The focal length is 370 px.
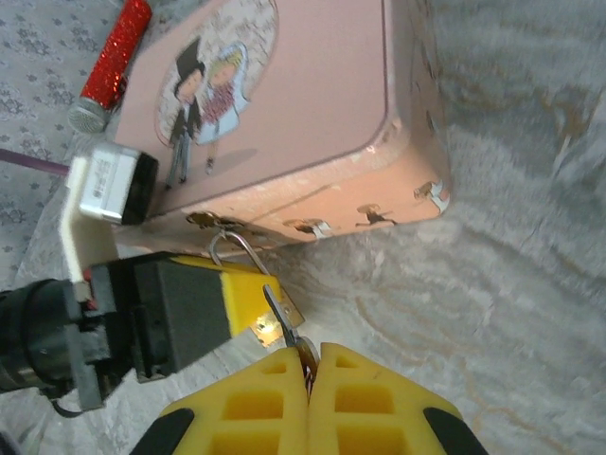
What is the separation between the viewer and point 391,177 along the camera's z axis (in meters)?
0.157

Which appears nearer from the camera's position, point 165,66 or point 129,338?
point 129,338

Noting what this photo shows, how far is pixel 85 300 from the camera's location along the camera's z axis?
160mm

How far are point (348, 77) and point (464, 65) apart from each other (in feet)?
0.387

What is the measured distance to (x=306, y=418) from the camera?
61mm

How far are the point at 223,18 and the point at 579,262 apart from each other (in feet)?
0.812

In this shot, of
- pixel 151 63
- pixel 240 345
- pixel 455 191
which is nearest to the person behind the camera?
pixel 455 191

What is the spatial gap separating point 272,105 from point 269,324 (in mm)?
115

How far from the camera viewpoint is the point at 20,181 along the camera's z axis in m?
0.610

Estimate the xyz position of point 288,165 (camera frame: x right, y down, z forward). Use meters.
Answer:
(-0.007, -0.027, 0.160)

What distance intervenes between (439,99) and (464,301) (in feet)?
0.395

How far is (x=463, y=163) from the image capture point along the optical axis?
210 mm

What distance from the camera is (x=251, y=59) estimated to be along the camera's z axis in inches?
8.11

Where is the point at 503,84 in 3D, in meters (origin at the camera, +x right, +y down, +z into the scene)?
(0.113, -0.081, 0.210)

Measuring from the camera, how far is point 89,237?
6.91 inches

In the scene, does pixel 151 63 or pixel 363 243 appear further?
pixel 151 63

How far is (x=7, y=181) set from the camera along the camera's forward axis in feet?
1.958
